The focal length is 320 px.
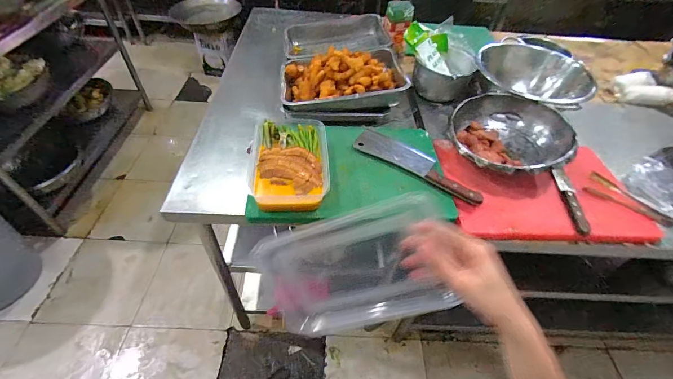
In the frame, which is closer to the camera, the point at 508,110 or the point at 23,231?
the point at 508,110

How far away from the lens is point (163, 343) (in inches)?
52.20

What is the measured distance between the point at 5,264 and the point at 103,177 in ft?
2.112

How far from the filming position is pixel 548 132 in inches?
31.60

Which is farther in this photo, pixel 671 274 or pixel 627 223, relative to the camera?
pixel 671 274

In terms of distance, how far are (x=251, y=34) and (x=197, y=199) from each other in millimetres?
846

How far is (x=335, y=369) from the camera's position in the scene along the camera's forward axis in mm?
1291

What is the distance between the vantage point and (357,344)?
1336mm

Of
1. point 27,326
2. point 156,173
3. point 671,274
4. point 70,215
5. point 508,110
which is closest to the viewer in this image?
point 508,110

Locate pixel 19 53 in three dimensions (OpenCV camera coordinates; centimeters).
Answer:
(-151.5, -64.8, 151.9)

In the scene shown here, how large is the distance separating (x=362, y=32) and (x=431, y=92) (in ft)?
1.272

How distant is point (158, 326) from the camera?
1.362 metres

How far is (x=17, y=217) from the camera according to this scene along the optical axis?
1438 millimetres

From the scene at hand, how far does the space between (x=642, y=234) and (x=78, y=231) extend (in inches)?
89.05

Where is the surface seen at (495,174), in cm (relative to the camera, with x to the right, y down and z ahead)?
(38.2, -3.6, 76.6)

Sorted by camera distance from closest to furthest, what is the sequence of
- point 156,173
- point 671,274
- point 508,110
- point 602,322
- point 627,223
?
point 627,223
point 508,110
point 671,274
point 602,322
point 156,173

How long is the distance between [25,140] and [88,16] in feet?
2.783

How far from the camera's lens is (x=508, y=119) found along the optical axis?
2.872 ft

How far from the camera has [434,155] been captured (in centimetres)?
79.4

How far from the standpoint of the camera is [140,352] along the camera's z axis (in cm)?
129.3

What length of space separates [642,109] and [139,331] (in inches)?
81.51

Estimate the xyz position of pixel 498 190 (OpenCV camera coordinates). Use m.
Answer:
(0.379, 0.003, 0.743)

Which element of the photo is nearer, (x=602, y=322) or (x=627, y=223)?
(x=627, y=223)
